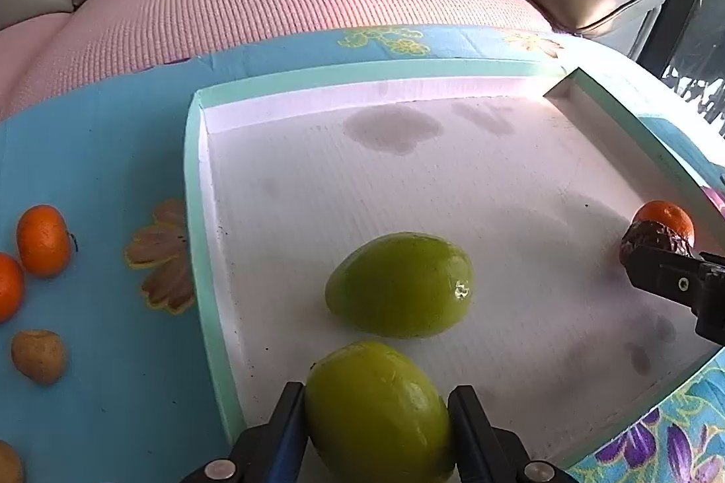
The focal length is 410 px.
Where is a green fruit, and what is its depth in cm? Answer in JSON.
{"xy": [380, 431], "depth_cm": 9.5}
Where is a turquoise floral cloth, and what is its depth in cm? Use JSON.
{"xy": [130, 415], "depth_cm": 13.0}
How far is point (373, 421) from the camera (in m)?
0.096
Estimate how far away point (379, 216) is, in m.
0.191
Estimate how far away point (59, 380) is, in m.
0.131
